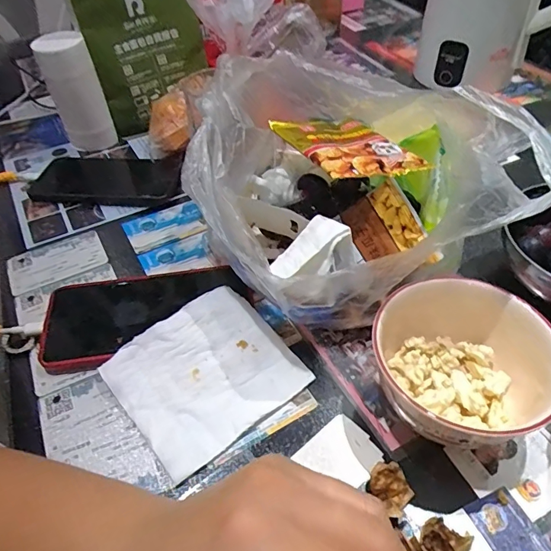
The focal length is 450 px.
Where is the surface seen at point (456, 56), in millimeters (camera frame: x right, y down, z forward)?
(247, -298, 617)

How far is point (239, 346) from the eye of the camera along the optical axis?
0.34 metres

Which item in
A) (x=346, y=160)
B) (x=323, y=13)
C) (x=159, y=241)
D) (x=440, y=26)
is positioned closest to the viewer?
(x=346, y=160)

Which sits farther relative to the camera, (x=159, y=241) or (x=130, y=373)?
(x=159, y=241)

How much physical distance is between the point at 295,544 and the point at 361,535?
0.02 metres

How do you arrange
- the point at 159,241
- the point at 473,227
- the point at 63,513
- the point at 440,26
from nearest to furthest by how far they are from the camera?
the point at 63,513 → the point at 473,227 → the point at 159,241 → the point at 440,26

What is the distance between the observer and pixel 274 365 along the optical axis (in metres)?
0.34

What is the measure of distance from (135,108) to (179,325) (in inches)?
13.19

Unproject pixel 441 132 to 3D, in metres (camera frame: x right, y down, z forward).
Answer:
(0.132, -0.114, 0.360)

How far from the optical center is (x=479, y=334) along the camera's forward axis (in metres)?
0.34

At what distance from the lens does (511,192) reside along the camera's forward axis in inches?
10.40

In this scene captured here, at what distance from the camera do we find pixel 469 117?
35.5 centimetres

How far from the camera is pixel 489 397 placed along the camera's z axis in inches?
11.88

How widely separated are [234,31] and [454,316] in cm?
38.1

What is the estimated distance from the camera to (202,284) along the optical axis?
38.4 cm

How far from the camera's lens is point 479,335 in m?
0.34

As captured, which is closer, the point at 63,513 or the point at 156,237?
the point at 63,513

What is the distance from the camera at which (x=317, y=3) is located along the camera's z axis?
0.77 metres

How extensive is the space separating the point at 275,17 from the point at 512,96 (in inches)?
13.63

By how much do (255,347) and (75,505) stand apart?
0.17m

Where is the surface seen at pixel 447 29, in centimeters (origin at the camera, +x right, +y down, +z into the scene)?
(22.8, -32.7, 60.4)

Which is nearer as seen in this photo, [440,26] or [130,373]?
[130,373]

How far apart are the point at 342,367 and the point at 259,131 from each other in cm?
20.0
